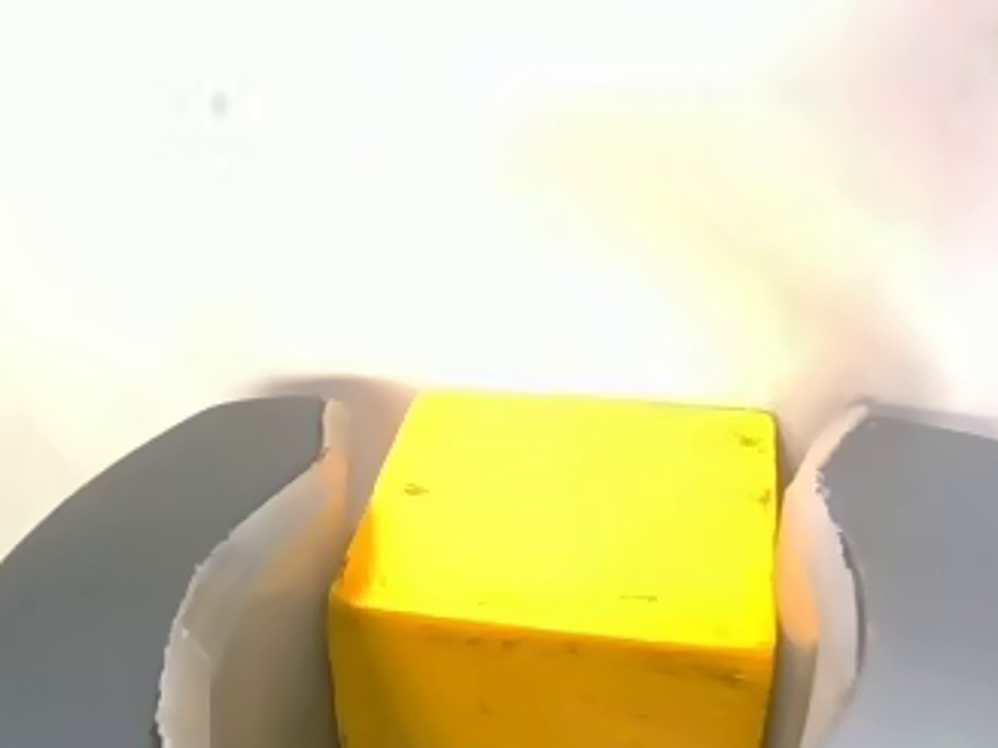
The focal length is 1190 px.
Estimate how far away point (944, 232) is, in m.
0.116
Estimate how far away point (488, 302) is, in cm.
13.4
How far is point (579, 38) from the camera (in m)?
0.115
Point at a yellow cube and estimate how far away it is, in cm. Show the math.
Location: (555, 588)
Edge pixels: (330, 633), (774, 633)
Size in pixels = 774 − 330 = 444 px
Actual size ≈ 3.9 cm
Distance = focal length × actual size / size in pixels = 1190 × 3.9 / 444 = 10.5 cm
